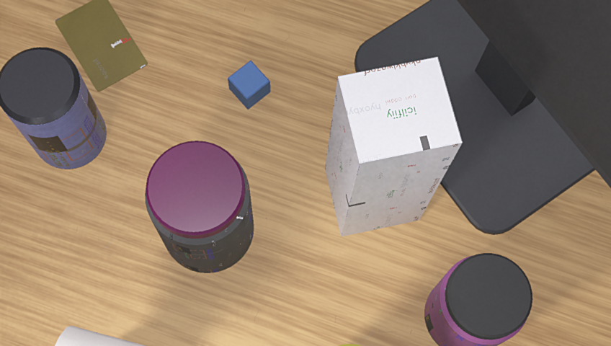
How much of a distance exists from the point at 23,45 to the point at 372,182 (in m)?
0.390

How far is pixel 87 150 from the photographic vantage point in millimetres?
803

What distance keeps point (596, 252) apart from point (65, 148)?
0.471 meters

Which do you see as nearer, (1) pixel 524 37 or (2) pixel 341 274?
(1) pixel 524 37

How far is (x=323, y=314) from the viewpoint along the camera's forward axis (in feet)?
2.608

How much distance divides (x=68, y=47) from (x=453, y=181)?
1.239 ft

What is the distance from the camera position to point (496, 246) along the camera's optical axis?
817 mm

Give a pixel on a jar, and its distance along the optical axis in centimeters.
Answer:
[200, 205], 68.4 centimeters

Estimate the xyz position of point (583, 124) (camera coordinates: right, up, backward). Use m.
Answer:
(0.215, 0.038, -0.715)

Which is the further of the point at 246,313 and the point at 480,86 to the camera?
the point at 480,86

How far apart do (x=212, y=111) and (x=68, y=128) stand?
150mm

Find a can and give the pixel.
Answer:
(52, 107)

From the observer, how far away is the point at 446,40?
2.839 ft

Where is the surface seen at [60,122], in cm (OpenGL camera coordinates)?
(-19.3, 4.0, -72.5)

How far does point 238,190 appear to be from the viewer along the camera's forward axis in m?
0.688

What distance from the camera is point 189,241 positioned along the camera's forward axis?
2.277 feet

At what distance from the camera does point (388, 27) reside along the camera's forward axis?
86.8 centimetres

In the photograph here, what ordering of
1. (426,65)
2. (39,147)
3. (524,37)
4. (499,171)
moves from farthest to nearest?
1. (499,171)
2. (39,147)
3. (524,37)
4. (426,65)

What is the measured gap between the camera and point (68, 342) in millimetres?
608
